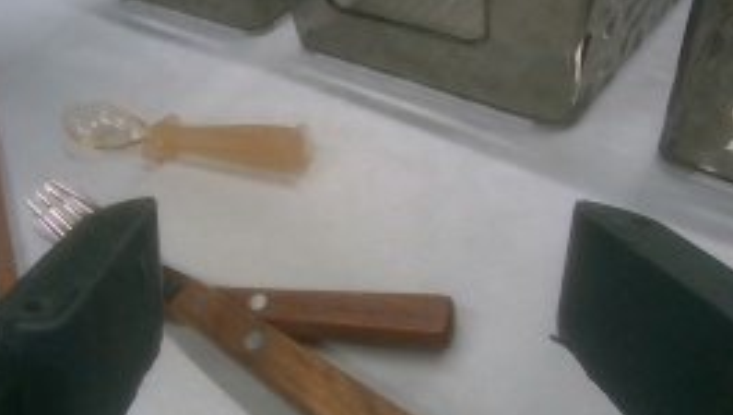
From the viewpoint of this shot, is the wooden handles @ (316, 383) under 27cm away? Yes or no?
Yes

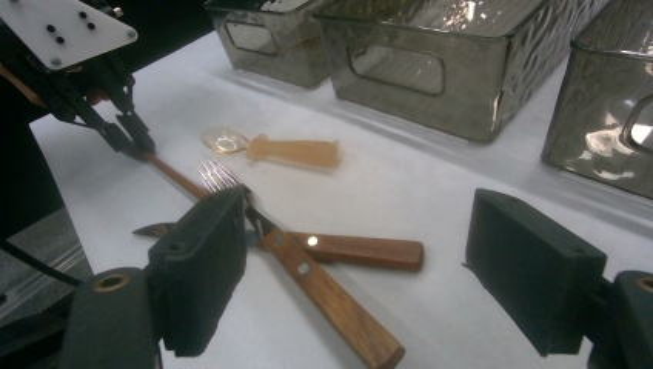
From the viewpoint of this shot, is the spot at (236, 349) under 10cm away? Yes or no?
No

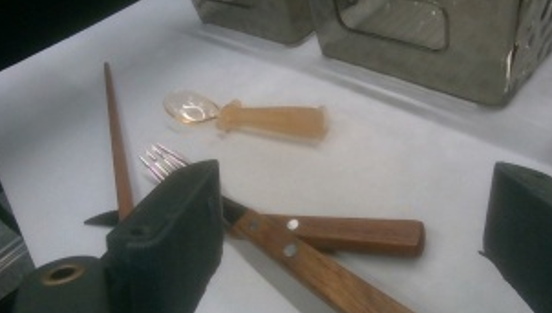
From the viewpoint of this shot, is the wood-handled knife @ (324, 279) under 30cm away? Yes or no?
Yes

